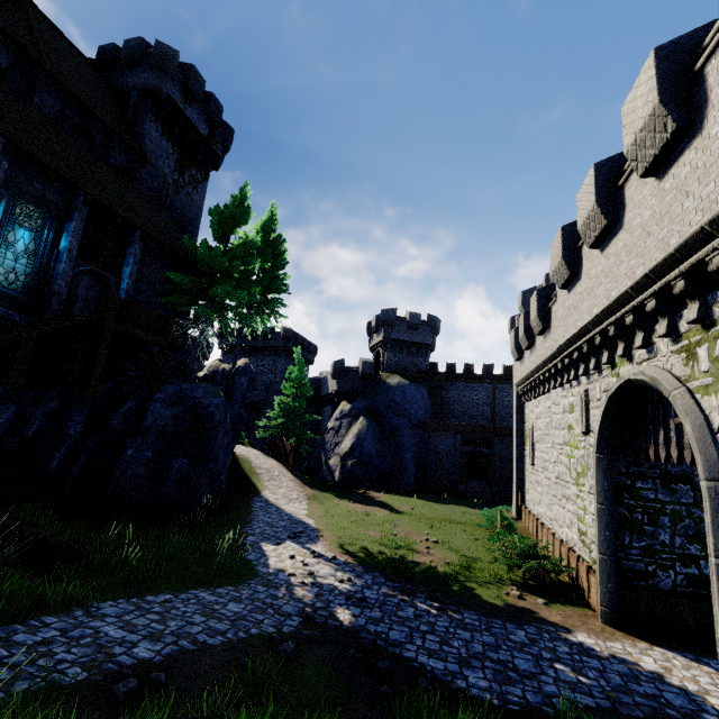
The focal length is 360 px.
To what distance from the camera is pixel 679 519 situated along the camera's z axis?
33.1ft

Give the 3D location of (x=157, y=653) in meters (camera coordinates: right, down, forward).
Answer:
(-3.42, 4.98, 6.09)

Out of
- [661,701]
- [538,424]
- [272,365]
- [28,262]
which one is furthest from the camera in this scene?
[272,365]

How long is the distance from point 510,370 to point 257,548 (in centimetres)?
3307

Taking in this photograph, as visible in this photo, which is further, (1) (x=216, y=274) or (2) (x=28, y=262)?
(1) (x=216, y=274)

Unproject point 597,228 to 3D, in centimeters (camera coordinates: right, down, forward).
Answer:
(639, -352, 966)

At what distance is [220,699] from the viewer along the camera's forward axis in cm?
539

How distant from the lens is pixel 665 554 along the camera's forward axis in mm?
10008

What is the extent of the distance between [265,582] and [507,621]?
683 cm

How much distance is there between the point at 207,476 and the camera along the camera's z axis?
57.6 feet

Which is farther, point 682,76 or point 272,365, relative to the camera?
point 272,365

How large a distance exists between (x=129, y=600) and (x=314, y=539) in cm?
804

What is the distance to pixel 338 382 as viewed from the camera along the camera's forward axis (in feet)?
124

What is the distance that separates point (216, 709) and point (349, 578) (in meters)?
6.69

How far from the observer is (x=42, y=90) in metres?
16.9

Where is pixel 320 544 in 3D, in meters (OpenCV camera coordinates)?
(-1.57, 7.51, 14.60)

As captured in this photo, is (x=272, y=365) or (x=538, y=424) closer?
(x=538, y=424)

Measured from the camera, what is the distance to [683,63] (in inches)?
257

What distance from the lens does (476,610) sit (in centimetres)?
1008

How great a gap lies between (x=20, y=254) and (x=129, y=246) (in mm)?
4949

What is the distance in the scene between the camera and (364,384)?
3631 centimetres

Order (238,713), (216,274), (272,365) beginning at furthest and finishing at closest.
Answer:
(272,365) > (216,274) > (238,713)

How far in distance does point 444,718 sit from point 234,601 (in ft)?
17.9
